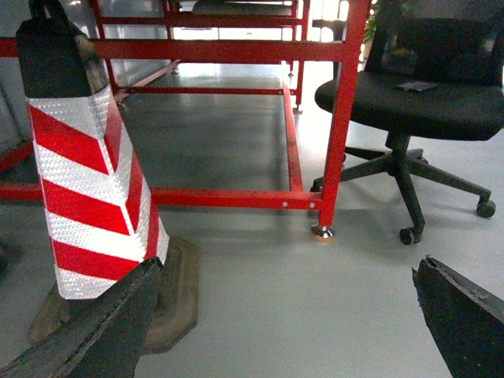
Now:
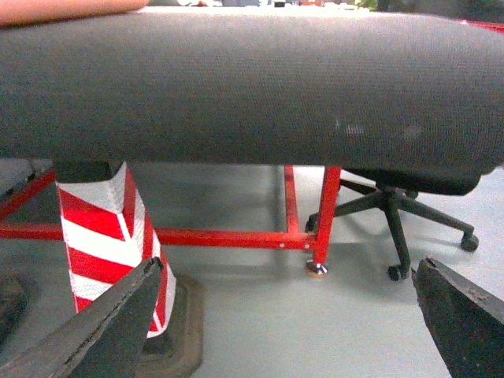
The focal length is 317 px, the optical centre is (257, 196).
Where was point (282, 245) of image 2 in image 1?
[285, 204]
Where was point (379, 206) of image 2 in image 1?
[388, 170]
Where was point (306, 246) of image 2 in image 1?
[311, 205]
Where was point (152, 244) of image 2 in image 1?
[141, 190]
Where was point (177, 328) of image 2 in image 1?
[169, 288]
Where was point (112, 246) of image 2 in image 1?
[93, 180]
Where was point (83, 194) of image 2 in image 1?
[59, 114]
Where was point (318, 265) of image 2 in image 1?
[324, 228]
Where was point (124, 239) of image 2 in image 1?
[106, 172]
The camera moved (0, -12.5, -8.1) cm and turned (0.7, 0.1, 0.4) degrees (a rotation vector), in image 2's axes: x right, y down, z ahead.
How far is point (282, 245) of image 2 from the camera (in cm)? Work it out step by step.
Match in image 1: (285, 204)
Lens distortion: small
Without the rotation = (285, 204) rotated by (-0.7, -0.1, -0.4) degrees = (285, 208)
Parallax in y = 208 - 245 = -37 px
Pixels from centre = 208 - 196 = 12 px
Depth = (focal length * move down - pixels from centre * move ahead) / parallax = (317 * (-12.5) - 12 * (-8.1)) / (-37) = (-3962.5 - (-97.2)) / (-37) = -3865.3 / (-37) = 104.5 cm
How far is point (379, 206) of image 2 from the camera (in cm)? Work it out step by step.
Match in image 1: (388, 170)
Lens distortion: small
Without the rotation = (388, 170) rotated by (-0.7, -0.1, -0.4) degrees = (387, 173)
Parallax in y = 173 - 206 = -33 px
Pixels from centre = 173 - 196 = -23 px
Depth = (focal length * move down - pixels from centre * move ahead) / parallax = (317 * (-12.5) - (-23) * (-8.1)) / (-33) = (-3962.5 - 186.3) / (-33) = -4148.8 / (-33) = 125.7 cm
